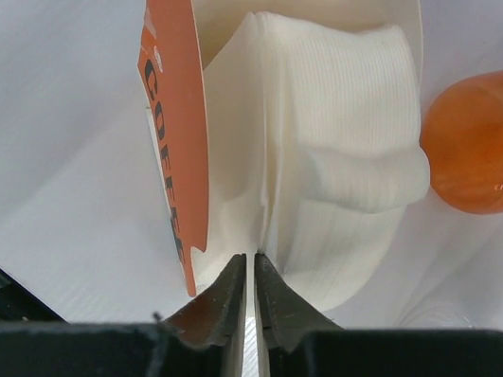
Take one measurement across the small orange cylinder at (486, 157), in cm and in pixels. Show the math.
Physical size ~ 8.2 cm
Endpoints: (486, 74), (486, 212)
Size in the image = 212 - 74 = 138 px
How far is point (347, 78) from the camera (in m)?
0.114
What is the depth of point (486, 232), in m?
0.252
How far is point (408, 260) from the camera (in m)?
0.240
